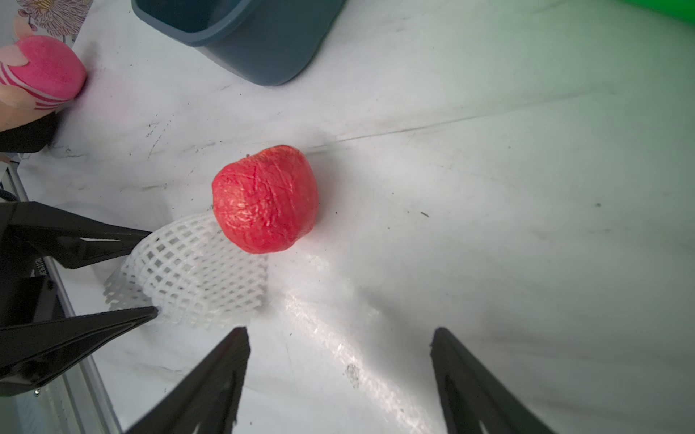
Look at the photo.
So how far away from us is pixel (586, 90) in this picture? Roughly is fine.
approximately 11cm
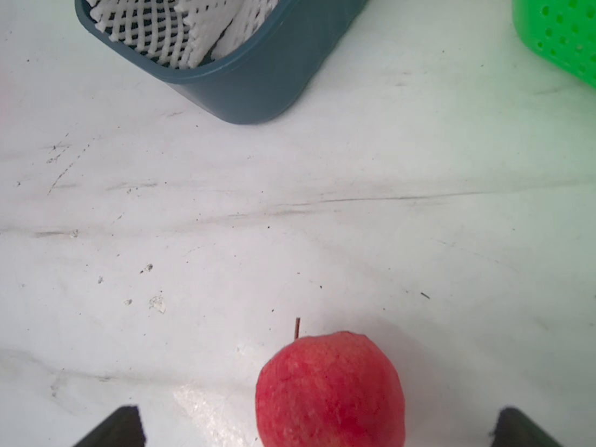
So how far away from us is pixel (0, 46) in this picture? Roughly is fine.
approximately 39cm
